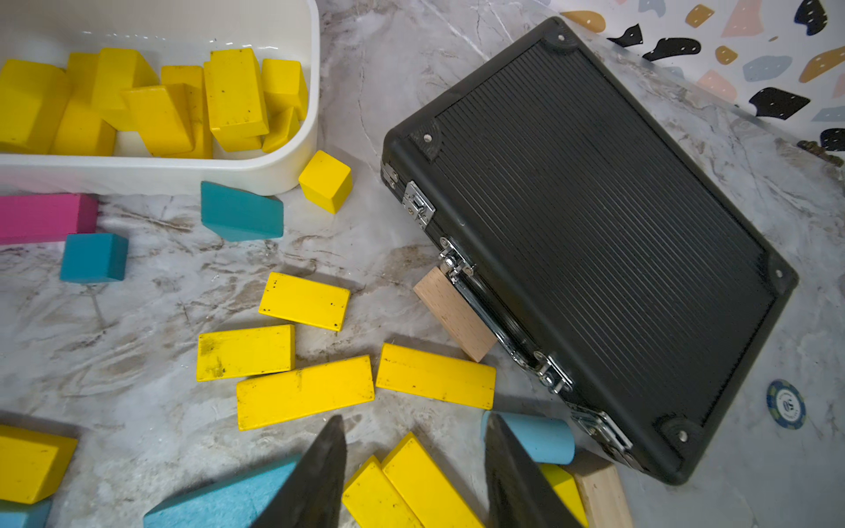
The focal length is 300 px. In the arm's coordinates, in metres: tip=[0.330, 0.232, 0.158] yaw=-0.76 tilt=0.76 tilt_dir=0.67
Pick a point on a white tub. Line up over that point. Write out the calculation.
White tub: at (174, 30)
Where the gripper would land: (394, 389)
Gap right in the picture ≈ -0.198 m
Gap up in the picture ≈ 0.269 m
Picture right, in the arm's axes = (cos(yaw), sin(yaw)) = (cos(-0.76), sin(-0.76)) = (0.725, -0.689)
Picture up, in the arm's axes = (-sin(yaw), cos(yaw)) = (0.689, 0.725)
Move = gap right · picture right + gap up · picture up = -0.198 · (0.725, -0.689) + 0.269 · (0.689, 0.725) = (0.042, 0.331) m
Target = tip + move = (0.330, 0.232) + (0.042, 0.331) = (0.372, 0.563) m
Length of the move = √(0.042² + 0.331²) = 0.334 m
Lined up to begin with (within 0.02 m)? 0.334 ≥ 0.02, so no
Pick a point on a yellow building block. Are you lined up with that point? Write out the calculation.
Yellow building block: at (277, 398)
Where the gripper would land: (394, 389)
Gap right in the picture ≈ -0.080 m
Gap up in the picture ≈ -0.006 m
Picture right, in the arm's axes = (cos(yaw), sin(yaw)) = (cos(-0.76), sin(-0.76)) = (0.725, -0.689)
Picture up, in the arm's axes = (-sin(yaw), cos(yaw)) = (0.689, 0.725)
Move = gap right · picture right + gap up · picture up = -0.080 · (0.725, -0.689) + (-0.006) · (0.689, 0.725) = (-0.062, 0.051) m
Target = tip + move = (0.330, 0.232) + (-0.062, 0.051) = (0.268, 0.283) m
Length of the move = √((-0.062)² + 0.051²) = 0.080 m
Lined up (within 0.02 m)? 0.080 ≥ 0.02, so no
